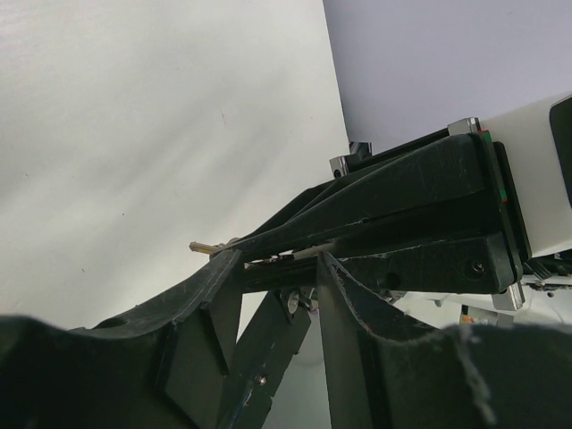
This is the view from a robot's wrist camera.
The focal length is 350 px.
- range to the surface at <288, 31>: 0.434 m.
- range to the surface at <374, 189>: 0.146 m.
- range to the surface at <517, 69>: 0.512 m.
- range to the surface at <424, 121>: 0.621 m.
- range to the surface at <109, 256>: 0.246 m.
